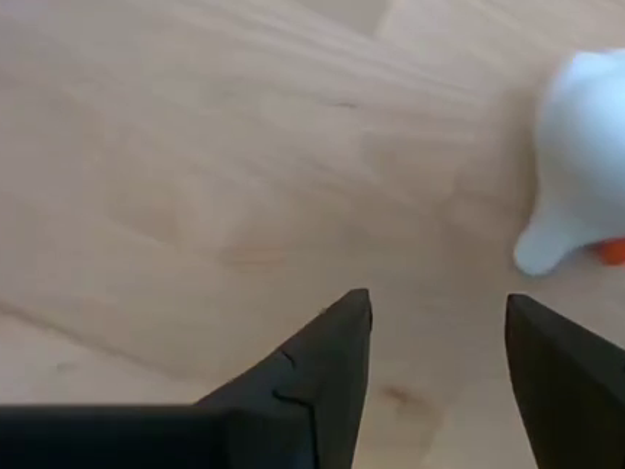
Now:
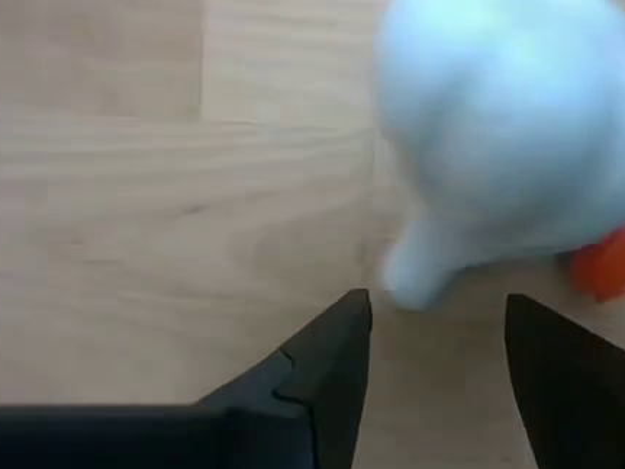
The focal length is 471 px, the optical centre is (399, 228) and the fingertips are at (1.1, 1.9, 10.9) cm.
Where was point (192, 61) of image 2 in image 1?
out of view
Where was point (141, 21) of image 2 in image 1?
out of view
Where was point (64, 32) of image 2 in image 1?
out of view
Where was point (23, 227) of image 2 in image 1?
[195, 69]
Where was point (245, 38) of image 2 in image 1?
out of view
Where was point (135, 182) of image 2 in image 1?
[304, 65]
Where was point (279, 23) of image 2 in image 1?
out of view
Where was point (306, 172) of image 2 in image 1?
[440, 108]
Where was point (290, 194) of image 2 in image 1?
[422, 119]
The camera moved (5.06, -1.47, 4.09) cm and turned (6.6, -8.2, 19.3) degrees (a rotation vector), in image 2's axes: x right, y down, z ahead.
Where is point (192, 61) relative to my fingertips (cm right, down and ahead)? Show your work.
In image 1: out of view, so can't triangulate
Depth ~ 12.5 cm
Right of the camera = (x - centre x) * depth / focal length = (192 - 399) * 12.5 / 471 = -5.5 cm
Down from the camera = (y - centre y) * depth / focal length = (61 - 228) * 12.5 / 471 = -4.4 cm
From the fingertips = (right, down, depth) - fingertips = (-5.5, -4.4, 12.5) - (1.1, 1.9, 10.9) = (-6.6, -6.3, 1.6) cm
Is that point where the fingertips would close? no
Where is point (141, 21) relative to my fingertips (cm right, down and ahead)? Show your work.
In image 1: out of view, so can't triangulate
Depth ~ 12.5 cm
Right of the camera = (x - centre x) * depth / focal length = (141 - 399) * 12.5 / 471 = -6.8 cm
Down from the camera = (y - centre y) * depth / focal length = (21 - 228) * 12.5 / 471 = -5.5 cm
From the fingertips = (right, down, depth) - fingertips = (-6.8, -5.5, 12.5) - (1.1, 1.9, 10.9) = (-7.9, -7.4, 1.6) cm
Is that point where the fingertips would close? no
